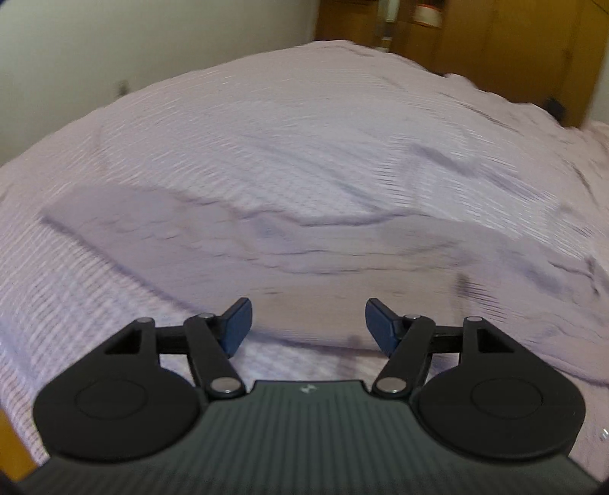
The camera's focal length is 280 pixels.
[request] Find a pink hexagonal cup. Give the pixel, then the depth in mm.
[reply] I don't see a pink hexagonal cup.
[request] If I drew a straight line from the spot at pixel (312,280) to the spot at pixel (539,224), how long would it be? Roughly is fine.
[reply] 378 mm
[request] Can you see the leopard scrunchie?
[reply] no
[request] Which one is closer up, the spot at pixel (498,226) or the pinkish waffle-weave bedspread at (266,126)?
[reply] the spot at pixel (498,226)
